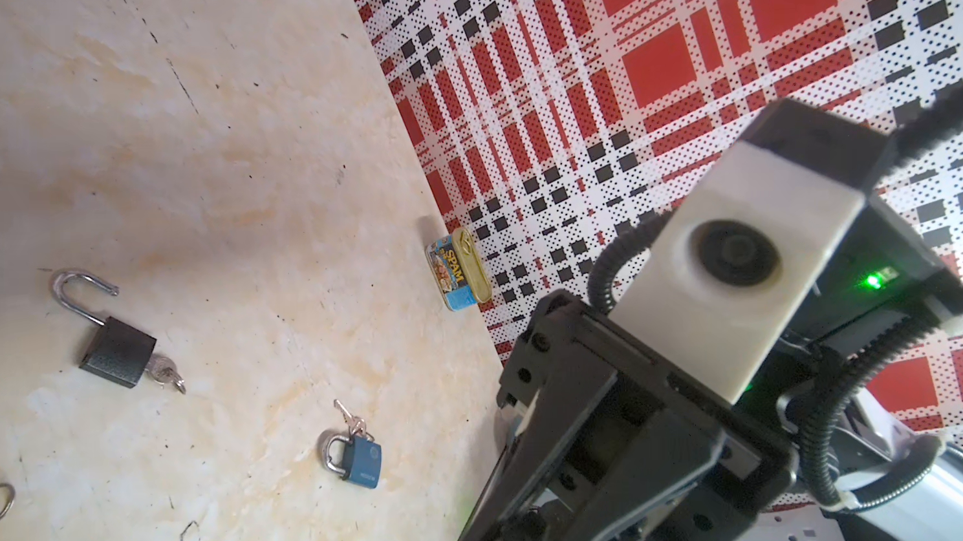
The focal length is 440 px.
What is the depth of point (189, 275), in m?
0.314
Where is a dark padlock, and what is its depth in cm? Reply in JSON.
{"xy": [121, 348], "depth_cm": 25.7}
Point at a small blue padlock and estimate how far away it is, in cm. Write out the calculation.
Location: (359, 466)
Edge pixels: (347, 480), (362, 419)
Span in pixels = √((362 − 347)² + (480 − 419)²) = 63 px
Real span ≈ 5.7 cm
Distance = focal length × real span / span in pixels = 440 × 5.7 / 63 = 39.8 cm
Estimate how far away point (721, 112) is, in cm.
54.8
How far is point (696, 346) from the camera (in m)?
0.147
